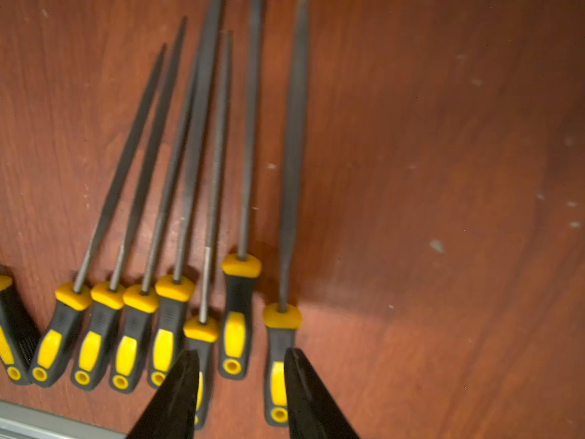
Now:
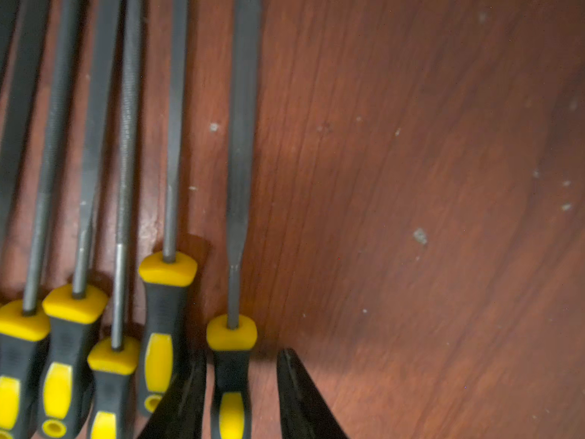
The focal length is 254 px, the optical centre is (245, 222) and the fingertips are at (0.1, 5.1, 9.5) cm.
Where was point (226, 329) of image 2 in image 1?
[277, 312]
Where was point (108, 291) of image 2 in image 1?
[195, 280]
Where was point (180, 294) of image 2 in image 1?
[250, 283]
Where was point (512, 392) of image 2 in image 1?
[542, 394]
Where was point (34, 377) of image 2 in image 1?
[146, 338]
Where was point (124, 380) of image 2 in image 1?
[209, 345]
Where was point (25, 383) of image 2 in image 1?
[140, 342]
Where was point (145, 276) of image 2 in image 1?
[225, 269]
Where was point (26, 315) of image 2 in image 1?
[143, 294]
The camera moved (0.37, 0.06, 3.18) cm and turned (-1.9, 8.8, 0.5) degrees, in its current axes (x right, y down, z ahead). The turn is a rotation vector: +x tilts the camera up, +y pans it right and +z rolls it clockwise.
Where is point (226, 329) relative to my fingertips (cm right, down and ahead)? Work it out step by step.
In image 1: (277, 312)
Lens distortion: small
Corrected for the turn = (277, 312) rotated by (1.9, -8.8, -0.5) degrees = (238, 302)
Shift in y = 302 - 329 = -27 px
Pixels from centre = 302 - 222 = 80 px
Depth = (focal length * move down - pixels from centre * move ahead) / shift = (254 * 0.06 - 80 * 3.18) / (-27) = (15.24 - 254.4) / (-27) = -239.16 / (-27) = 8.9 cm
Right of the camera ~ -0.7 cm
Down from the camera ~ 3.5 cm
From the fingertips = (right, down, depth) - fingertips = (-0.7, 3.5, 8.9) - (0.1, 5.1, 9.5) = (-0.8, -1.6, -0.6) cm
Would the fingertips close on that exact spot? maybe
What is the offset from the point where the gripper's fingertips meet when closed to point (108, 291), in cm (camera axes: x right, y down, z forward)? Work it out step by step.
In image 1: (195, 280)
Lens distortion: small
Corrected for the turn = (195, 280) rotated by (1.9, -8.8, -0.5) degrees = (154, 274)
Shift in x = 154 - 108 = 46 px
Pixels from centre = 154 - 245 = -91 px
Depth = (focal length * move right - pixels from centre * move ahead) / shift = (254 * 0.37 - (-91) * 3.18) / 46 = (93.98 - (-289.38)) / 46 = 383.36 / 46 = 8.3 cm
Right of the camera ~ -4.5 cm
Down from the camera ~ 2.1 cm
From the fingertips = (right, down, depth) - fingertips = (-4.5, 2.1, 8.3) - (0.1, 5.1, 9.5) = (-4.6, -3.0, -1.2) cm
Would the fingertips close on that exact spot? no
